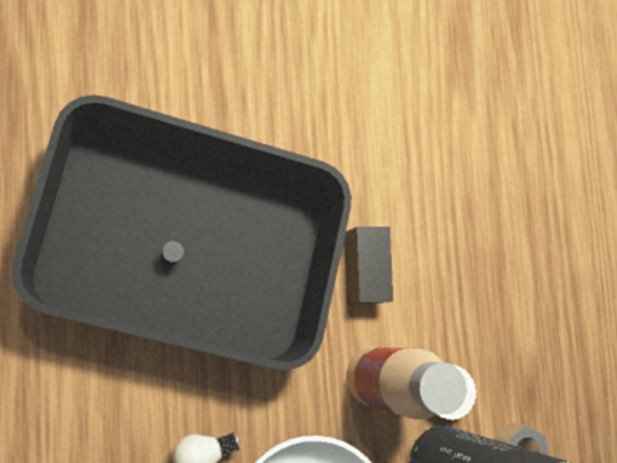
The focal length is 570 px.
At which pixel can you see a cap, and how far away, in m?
[171, 252], 0.381 m

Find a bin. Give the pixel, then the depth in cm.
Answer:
(194, 198), 41.2 cm

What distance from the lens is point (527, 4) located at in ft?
1.75

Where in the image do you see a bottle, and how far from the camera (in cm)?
(405, 382), 35.5 cm

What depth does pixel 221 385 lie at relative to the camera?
0.40 m

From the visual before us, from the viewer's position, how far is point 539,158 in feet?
1.68

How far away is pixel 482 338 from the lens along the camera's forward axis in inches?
18.40

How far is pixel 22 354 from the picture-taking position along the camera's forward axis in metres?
0.36

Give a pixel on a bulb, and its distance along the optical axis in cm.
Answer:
(203, 453), 36.0 cm

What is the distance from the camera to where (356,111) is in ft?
1.53

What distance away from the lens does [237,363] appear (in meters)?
0.40
